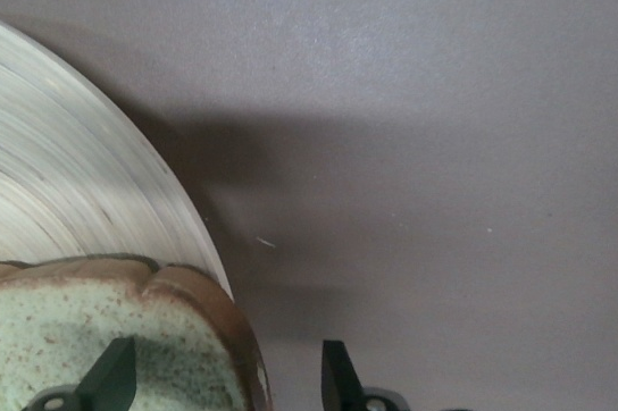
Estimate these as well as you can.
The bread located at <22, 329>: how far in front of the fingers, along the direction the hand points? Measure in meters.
0.007

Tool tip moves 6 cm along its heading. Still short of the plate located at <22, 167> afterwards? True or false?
False

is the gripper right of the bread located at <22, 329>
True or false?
True

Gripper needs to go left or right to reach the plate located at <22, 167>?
left

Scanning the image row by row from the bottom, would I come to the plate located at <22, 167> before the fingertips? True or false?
False

